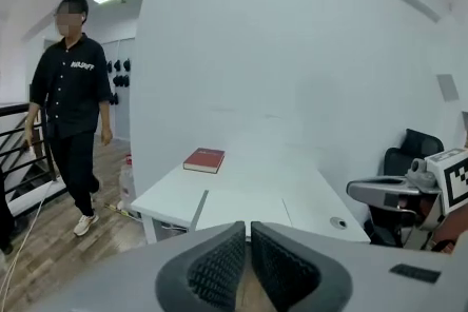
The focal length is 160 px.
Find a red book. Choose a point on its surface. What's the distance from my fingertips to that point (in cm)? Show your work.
Where the fingertips would meet: pixel (255, 218), depth ≈ 11.0 cm
Red book: pixel (206, 159), depth ≈ 80.6 cm
Forward = object depth - fingertip depth = 80.6 - 11.0 = 69.6 cm
Right of the fingertips ≈ -20.9 cm
Down from the fingertips ≈ 2.0 cm
Total distance = sqrt(forward^2 + right^2 + down^2) = sqrt(69.6^2 + (-20.9)^2 + 2.0^2) = 72.7 cm
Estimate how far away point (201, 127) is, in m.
0.96
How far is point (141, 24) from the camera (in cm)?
81.7
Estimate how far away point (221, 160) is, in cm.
87.3
